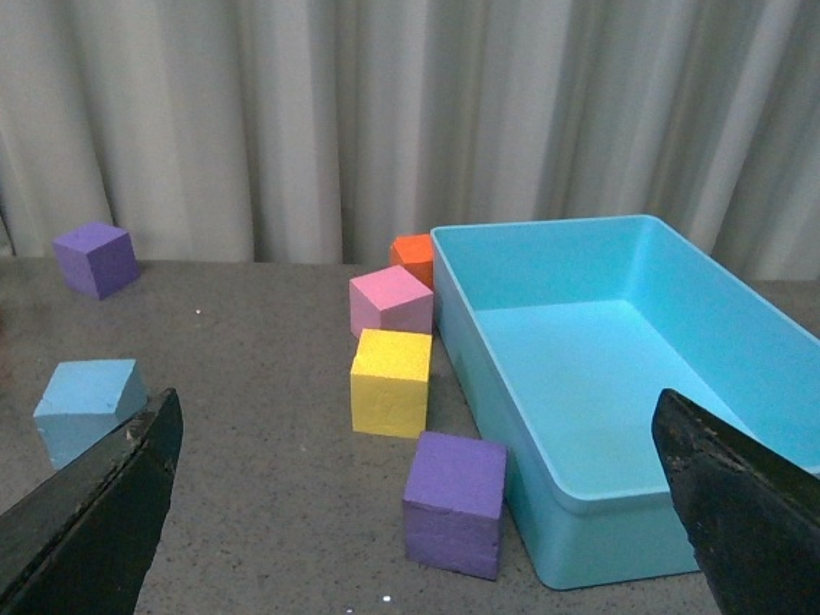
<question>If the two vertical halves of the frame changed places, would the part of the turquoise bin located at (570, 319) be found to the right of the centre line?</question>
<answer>No.</answer>
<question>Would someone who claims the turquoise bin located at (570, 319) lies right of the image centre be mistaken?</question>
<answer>No.</answer>
